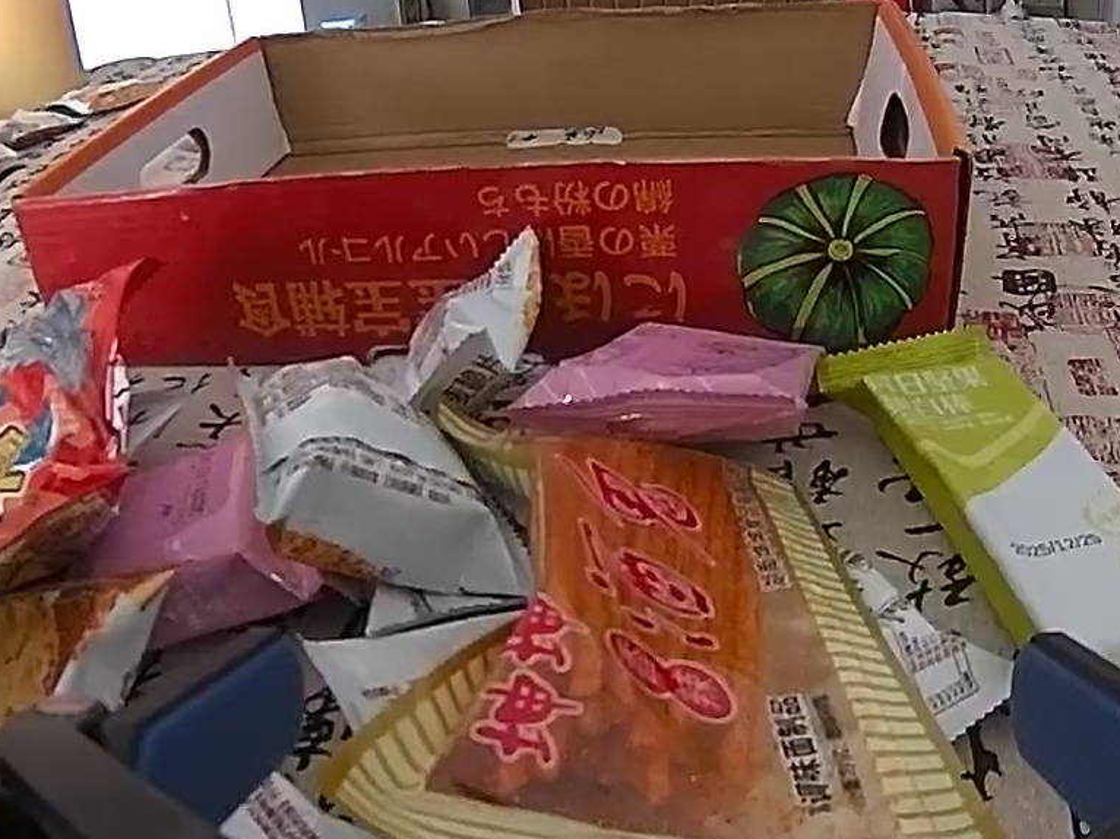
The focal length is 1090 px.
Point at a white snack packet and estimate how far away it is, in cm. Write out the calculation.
Pixel: (361, 487)
Edges: (258, 501), (468, 472)
Size in the image = sqrt((468 - 258)**2 + (501 - 472)**2) = 212 px
Real size ~ 4.5 cm
Depth = focal length * real size / size in the image = 1090 * 4.5 / 212 = 23.1 cm
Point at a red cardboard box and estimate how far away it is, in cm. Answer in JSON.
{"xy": [734, 170], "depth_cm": 31.2}
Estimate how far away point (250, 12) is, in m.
2.803
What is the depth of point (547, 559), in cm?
18.5
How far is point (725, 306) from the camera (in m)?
0.338
